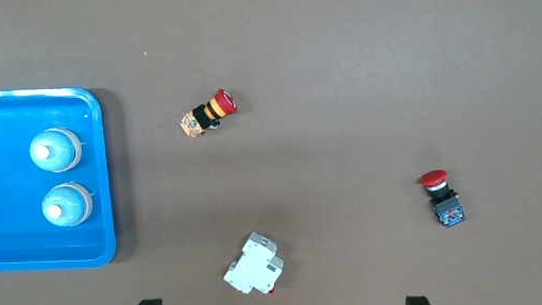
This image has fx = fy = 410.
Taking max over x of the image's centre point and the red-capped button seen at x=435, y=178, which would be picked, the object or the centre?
the object
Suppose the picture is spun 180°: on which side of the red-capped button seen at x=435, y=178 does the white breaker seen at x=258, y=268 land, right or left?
right
